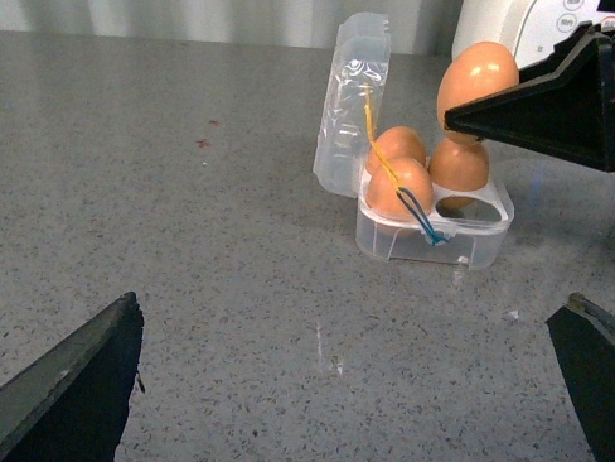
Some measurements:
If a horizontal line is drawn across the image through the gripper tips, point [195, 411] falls below it.
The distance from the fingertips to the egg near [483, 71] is 21.9 centimetres.
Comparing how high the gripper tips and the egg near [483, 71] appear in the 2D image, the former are lower.
